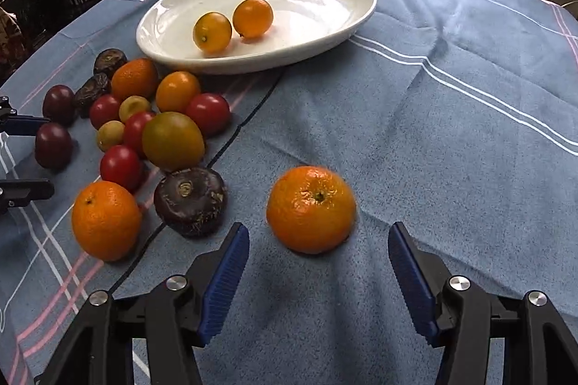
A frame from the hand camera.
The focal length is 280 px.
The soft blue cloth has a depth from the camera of 0.20 meters.
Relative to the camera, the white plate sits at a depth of 0.30 meters.
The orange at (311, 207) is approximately 0.04 meters in width.
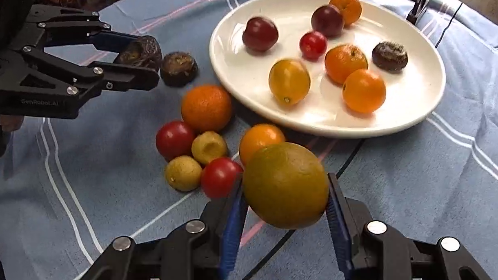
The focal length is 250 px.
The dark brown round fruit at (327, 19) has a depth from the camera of 0.28 meters.
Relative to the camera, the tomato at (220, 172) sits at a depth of 0.16 meters.
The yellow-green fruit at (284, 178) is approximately 0.04 meters in width.
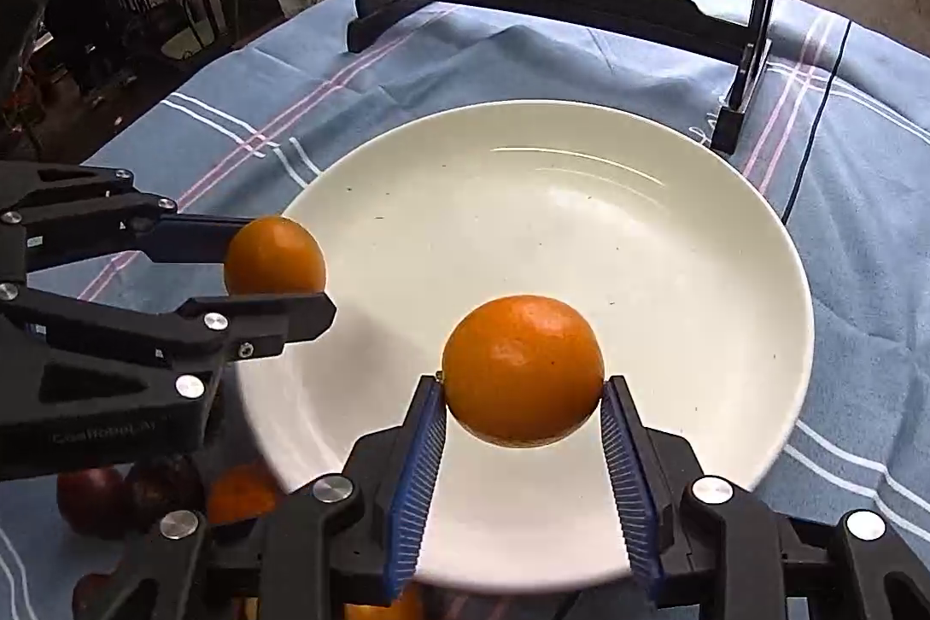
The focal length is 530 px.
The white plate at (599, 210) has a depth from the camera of 0.28 meters.
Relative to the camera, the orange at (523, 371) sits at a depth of 0.11 meters.
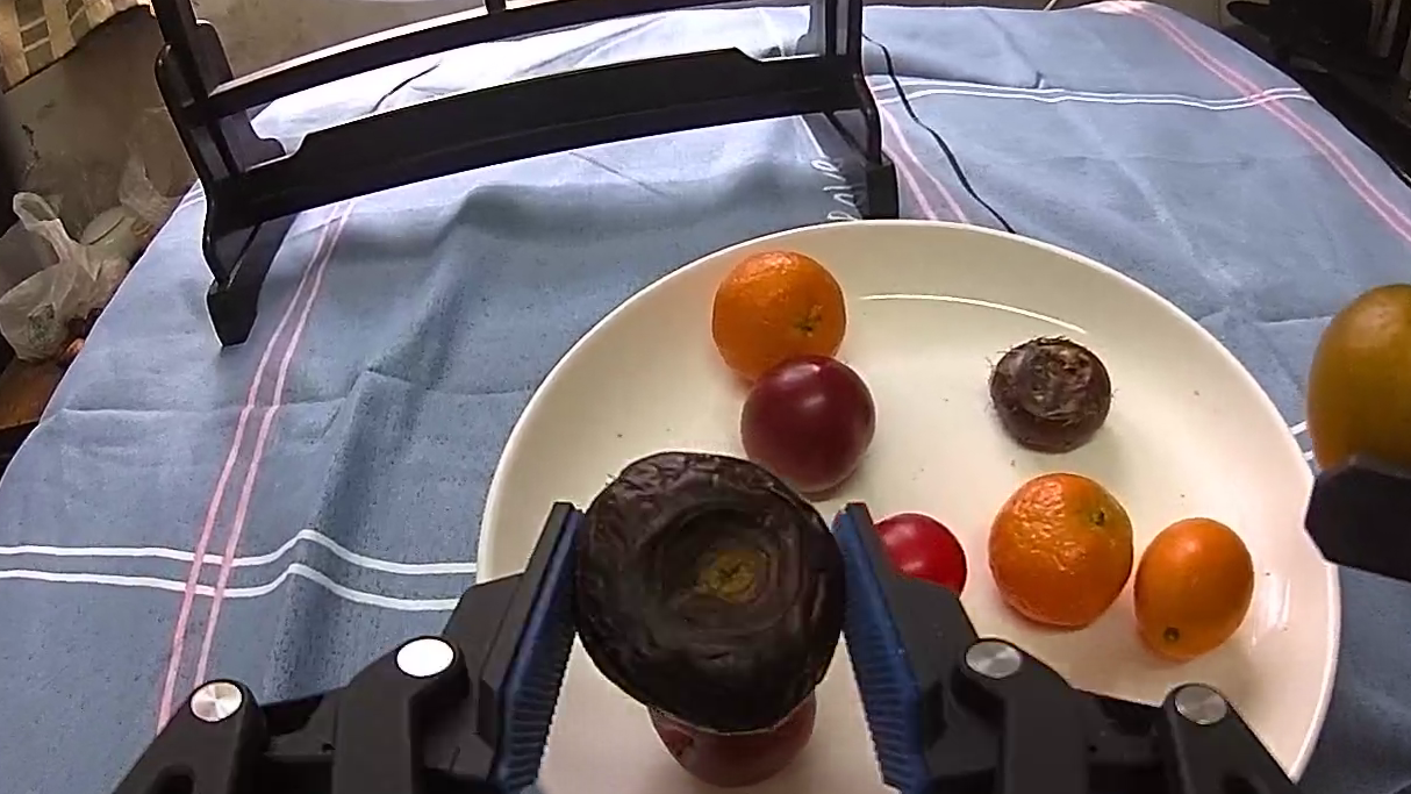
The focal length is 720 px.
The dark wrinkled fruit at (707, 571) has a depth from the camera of 0.10 meters.
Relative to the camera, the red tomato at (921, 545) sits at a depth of 0.17 meters.
